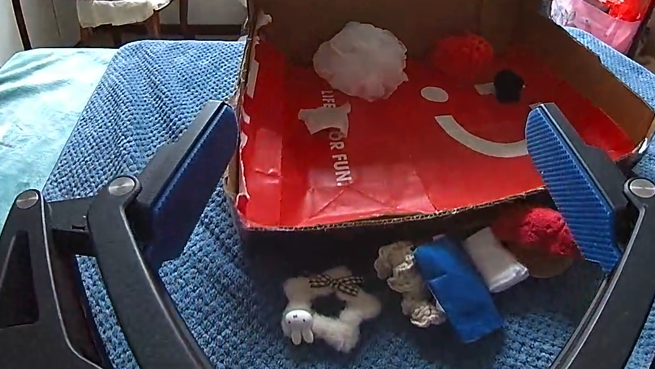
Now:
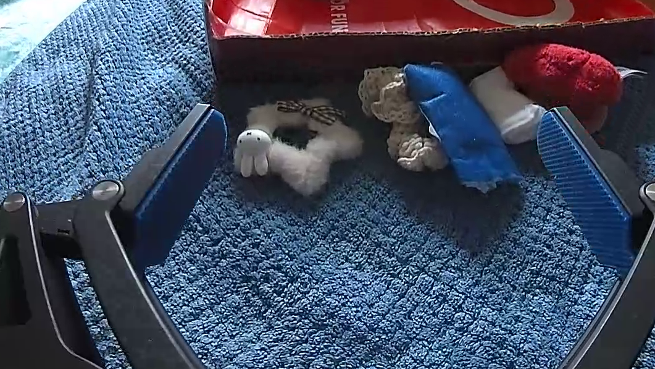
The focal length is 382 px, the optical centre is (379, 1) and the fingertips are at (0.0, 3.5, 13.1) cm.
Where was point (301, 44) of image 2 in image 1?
[322, 232]
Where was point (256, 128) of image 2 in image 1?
[298, 308]
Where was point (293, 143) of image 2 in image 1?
[328, 314]
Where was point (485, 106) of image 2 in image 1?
[477, 265]
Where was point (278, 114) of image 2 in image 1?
[311, 289]
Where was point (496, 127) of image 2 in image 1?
[486, 285]
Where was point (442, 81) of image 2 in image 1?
[444, 261]
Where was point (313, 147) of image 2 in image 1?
[345, 318]
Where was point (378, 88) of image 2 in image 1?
[391, 264]
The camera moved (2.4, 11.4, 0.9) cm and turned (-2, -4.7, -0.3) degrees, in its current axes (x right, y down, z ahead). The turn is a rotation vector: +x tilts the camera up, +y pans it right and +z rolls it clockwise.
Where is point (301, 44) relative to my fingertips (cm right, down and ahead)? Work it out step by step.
Match in image 1: (322, 232)
Lens distortion: too large to triangulate
Depth by eye ≈ 20.5 cm
Right of the camera = (x − centre x) × depth ÷ focal length = (301 − 379) × 20.5 ÷ 382 = -4.2 cm
Down from the camera = (y − centre y) × depth ÷ focal length = (44 − 1) × 20.5 ÷ 382 = 2.3 cm
Offset = (right, down, depth) − fingertips = (-4.2, 2.3, 20.5) − (0.0, 3.5, 13.1) = (-4.2, -1.2, 7.4) cm
Is that point where the fingertips would close? no
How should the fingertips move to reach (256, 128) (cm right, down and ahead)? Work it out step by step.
Match in image 1: (298, 308)
Lens distortion: too large to triangulate
Depth by eye ≈ 17.1 cm
Right of the camera ≈ -6.0 cm
Down from the camera ≈ 6.2 cm
Offset = (right, down, depth) − fingertips = (-6.0, 6.2, 17.1) − (0.0, 3.5, 13.1) = (-6.0, 2.7, 4.0) cm
Is that point where the fingertips would close? no
